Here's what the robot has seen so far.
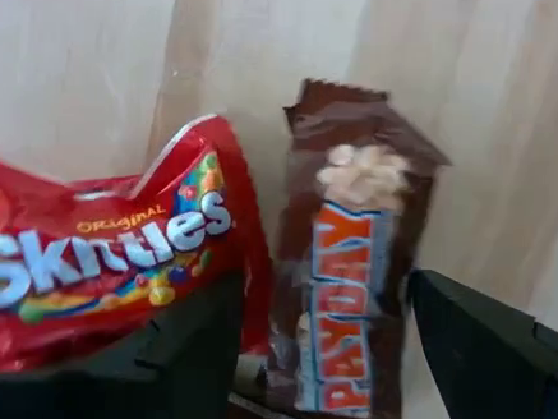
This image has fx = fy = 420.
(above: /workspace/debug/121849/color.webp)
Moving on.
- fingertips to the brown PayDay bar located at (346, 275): 15 millimeters
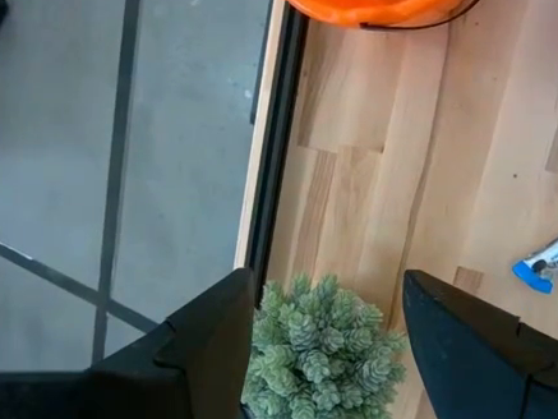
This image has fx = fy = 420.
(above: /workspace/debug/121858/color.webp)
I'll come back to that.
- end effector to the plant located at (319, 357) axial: 146 millimeters
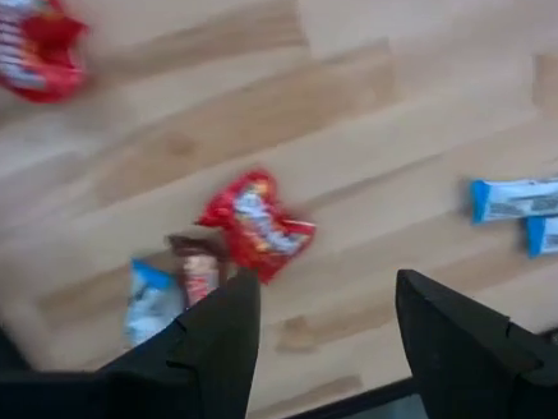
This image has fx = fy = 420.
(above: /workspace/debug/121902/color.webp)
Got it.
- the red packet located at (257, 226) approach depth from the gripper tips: 161 millimeters
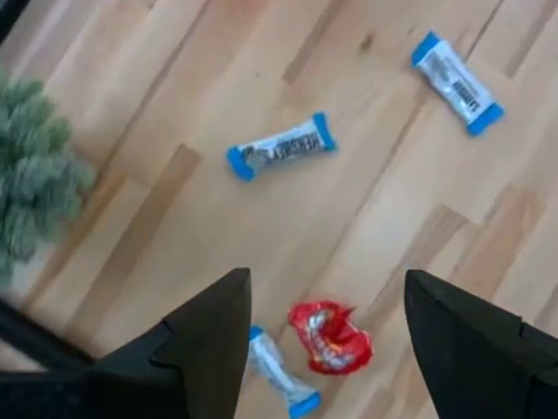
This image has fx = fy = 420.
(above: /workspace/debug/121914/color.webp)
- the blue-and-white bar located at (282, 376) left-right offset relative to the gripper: 19 millimeters to the left
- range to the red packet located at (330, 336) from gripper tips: 253 millimeters
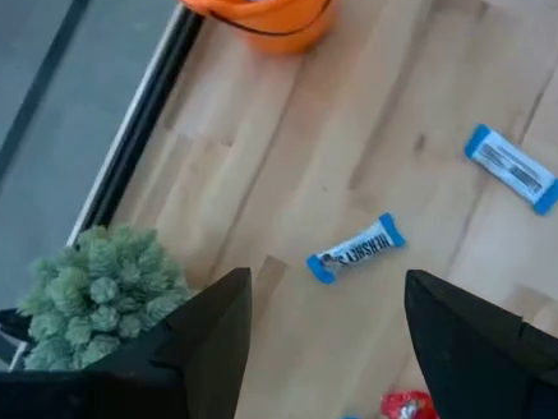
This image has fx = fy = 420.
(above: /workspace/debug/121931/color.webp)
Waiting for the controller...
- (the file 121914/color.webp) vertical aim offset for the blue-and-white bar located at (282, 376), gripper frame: 188 millimeters down
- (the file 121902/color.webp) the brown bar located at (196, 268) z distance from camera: 289 millimeters
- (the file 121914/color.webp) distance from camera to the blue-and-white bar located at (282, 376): 343 millimeters
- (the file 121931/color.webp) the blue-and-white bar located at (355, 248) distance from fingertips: 284 millimeters
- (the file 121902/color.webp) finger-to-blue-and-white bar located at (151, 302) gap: 217 millimeters
